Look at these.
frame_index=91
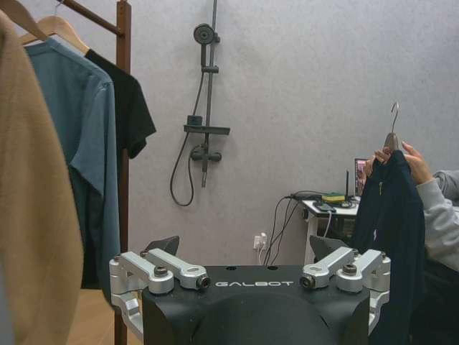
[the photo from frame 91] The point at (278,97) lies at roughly 1.81 m from the camera.
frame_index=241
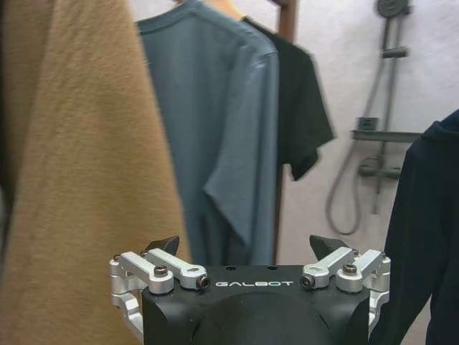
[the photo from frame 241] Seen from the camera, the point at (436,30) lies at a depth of 1.21 m.
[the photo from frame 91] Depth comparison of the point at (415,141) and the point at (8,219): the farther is the point at (415,141).
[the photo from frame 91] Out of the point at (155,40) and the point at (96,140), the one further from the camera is the point at (155,40).
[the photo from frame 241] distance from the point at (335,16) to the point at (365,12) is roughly 0.14 m
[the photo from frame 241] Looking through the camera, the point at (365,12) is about 1.33 m away.
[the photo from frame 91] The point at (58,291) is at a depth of 0.47 m.
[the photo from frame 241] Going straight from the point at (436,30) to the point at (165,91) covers 1.35 m.
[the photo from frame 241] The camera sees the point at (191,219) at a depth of 0.48 m.
